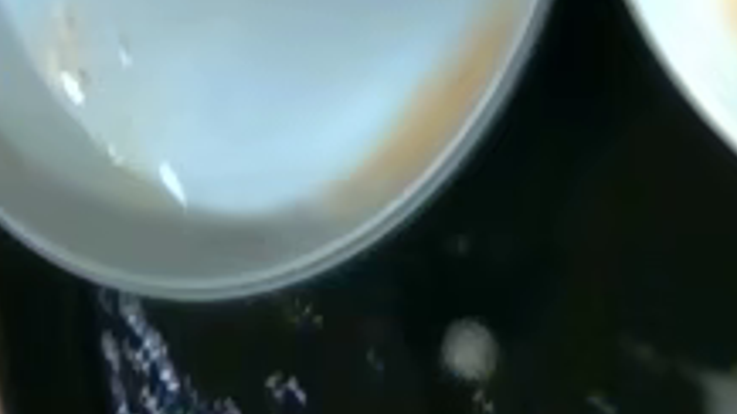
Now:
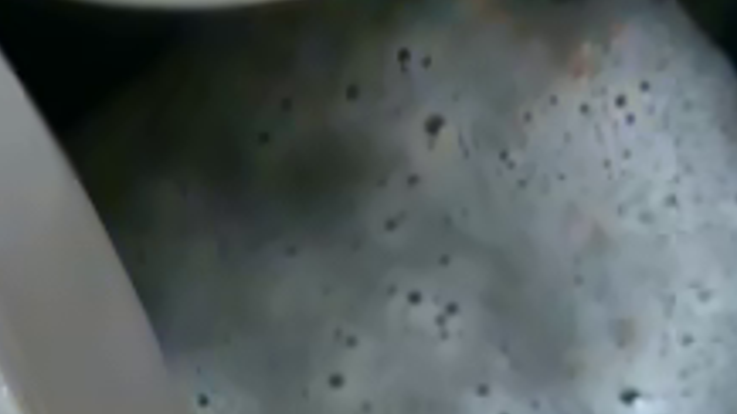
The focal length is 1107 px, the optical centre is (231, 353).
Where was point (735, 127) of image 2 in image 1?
out of view
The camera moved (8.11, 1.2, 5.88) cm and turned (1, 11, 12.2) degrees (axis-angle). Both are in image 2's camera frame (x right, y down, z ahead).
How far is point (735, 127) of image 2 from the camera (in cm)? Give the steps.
Match in image 1: out of view, so can't triangulate
Depth by eye ≈ 12.4 cm
